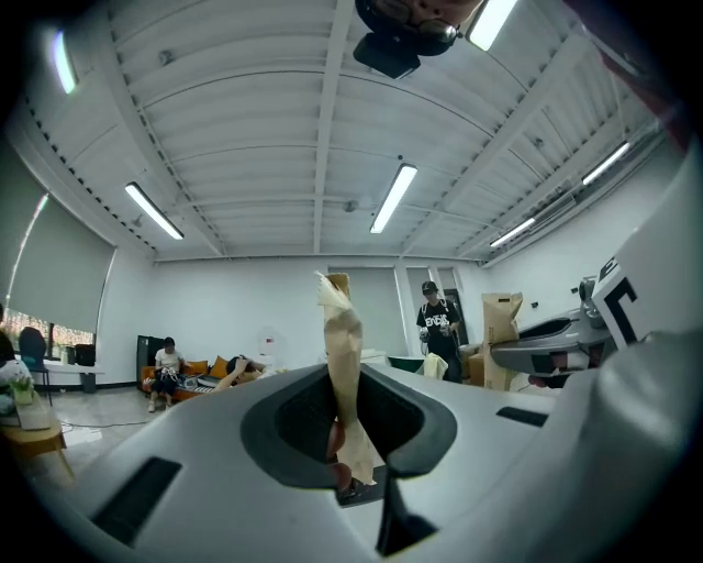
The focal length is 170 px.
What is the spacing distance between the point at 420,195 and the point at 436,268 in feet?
7.631

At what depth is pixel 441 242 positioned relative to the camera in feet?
11.404

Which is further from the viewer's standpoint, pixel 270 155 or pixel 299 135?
pixel 270 155

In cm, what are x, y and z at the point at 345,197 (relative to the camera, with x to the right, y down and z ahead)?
(-2.5, -114.3, 209.3)

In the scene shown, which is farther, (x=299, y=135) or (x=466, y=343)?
(x=466, y=343)

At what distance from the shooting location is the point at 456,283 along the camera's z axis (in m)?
3.983

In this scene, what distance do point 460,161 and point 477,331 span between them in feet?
12.770

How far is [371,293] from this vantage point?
3419 mm

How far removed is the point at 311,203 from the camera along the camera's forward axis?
2.178 meters

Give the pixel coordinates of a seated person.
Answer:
[168, 361]

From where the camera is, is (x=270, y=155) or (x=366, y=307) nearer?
(x=270, y=155)

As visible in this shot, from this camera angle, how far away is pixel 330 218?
251.1 cm

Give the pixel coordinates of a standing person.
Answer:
(437, 322)

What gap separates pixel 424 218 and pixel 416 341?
7.946 ft

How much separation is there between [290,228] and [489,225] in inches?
147.78

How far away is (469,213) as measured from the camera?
2515 millimetres

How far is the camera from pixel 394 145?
4.696ft

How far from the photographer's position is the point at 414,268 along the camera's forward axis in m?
3.811

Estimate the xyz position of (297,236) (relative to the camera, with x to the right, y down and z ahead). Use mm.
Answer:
(-910, -816, 2880)
